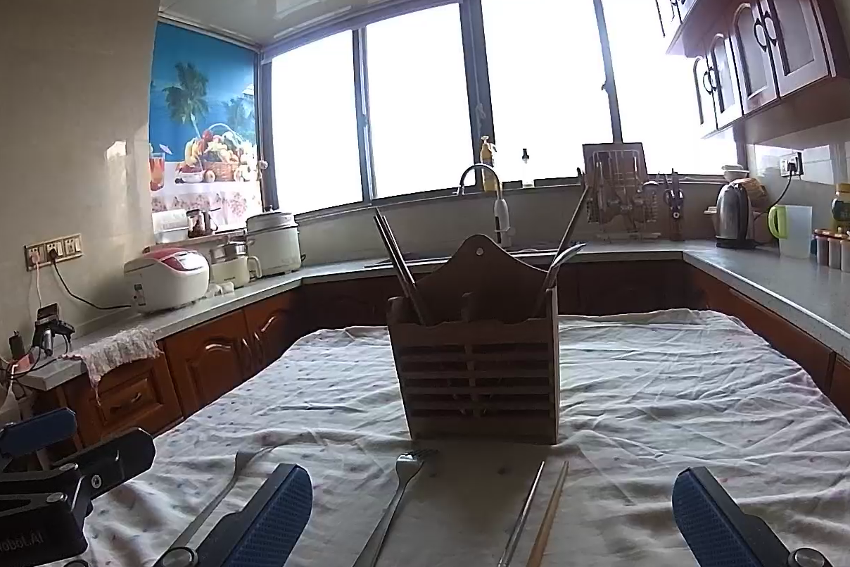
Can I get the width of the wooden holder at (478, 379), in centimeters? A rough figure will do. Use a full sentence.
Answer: The real width of the wooden holder at (478, 379) is roughly 15cm.
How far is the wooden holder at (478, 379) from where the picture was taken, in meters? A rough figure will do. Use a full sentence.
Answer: The wooden holder at (478, 379) sits 0.38m from the camera.
